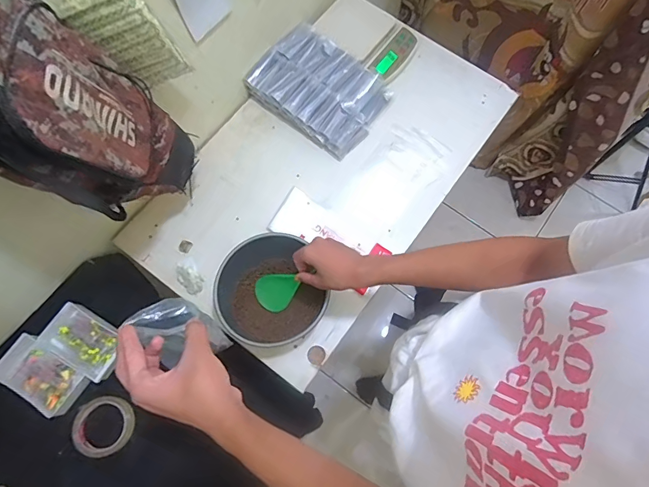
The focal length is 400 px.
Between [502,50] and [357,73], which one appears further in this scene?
[502,50]

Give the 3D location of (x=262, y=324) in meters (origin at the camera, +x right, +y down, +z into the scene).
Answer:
(-0.110, 0.148, 0.752)

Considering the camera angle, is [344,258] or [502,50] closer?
[344,258]

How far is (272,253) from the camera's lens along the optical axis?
81.3 cm

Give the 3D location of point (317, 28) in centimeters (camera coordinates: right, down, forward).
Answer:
(-1.4, -48.8, 92.0)

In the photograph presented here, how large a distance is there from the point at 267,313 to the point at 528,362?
51.2 cm

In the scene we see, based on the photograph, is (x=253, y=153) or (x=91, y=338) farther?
(x=253, y=153)

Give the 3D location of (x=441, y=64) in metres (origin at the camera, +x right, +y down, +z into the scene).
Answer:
(0.274, -0.416, 0.909)

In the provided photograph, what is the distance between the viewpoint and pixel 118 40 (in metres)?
0.57

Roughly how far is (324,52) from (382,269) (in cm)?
58.5

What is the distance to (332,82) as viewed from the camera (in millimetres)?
893

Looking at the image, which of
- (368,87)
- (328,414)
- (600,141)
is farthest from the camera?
(328,414)

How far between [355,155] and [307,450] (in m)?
0.61

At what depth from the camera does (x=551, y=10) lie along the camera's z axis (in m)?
0.98

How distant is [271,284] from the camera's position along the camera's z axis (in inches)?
29.74

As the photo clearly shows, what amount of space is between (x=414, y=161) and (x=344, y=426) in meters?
0.92

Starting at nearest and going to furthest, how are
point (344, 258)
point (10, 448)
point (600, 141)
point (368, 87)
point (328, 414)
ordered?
point (344, 258) → point (10, 448) → point (368, 87) → point (600, 141) → point (328, 414)

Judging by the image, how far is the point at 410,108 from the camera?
900 millimetres

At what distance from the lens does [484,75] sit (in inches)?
35.45

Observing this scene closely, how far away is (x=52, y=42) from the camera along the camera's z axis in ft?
1.44

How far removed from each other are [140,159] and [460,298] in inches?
19.14

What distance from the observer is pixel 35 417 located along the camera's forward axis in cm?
74.0

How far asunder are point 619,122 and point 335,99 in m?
0.78
